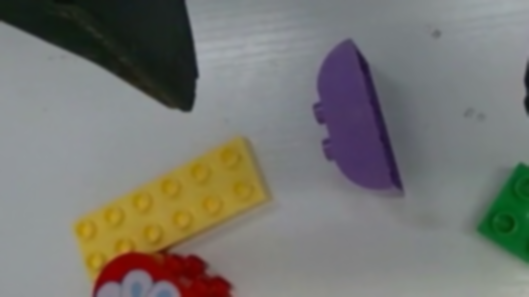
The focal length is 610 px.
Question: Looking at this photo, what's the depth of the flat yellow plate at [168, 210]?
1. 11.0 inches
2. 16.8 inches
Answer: 1. 11.0 inches

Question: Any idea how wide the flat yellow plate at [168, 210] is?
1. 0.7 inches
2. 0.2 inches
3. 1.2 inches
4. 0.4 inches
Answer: 3. 1.2 inches

